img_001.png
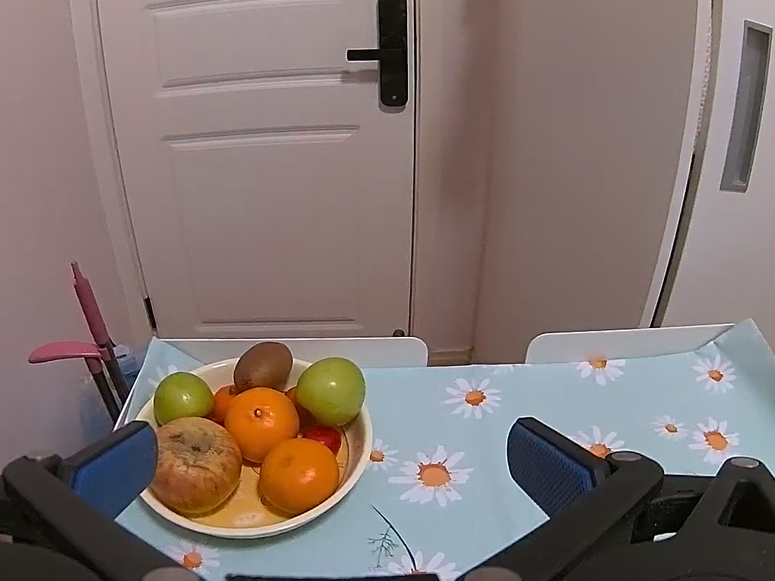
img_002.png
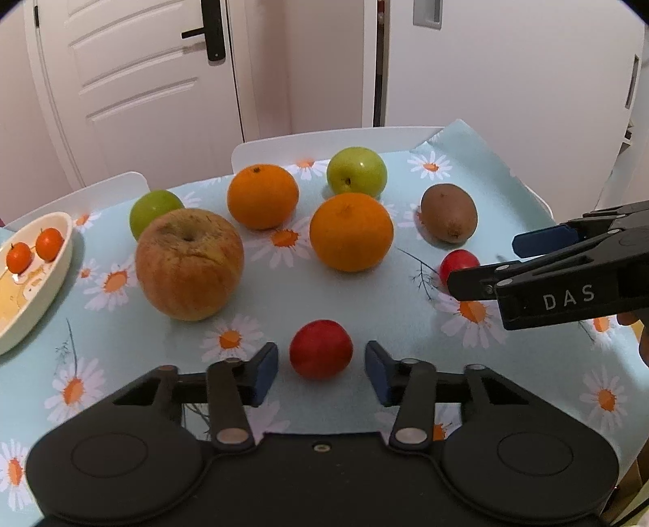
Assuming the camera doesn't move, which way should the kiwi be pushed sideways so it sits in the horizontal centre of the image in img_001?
right
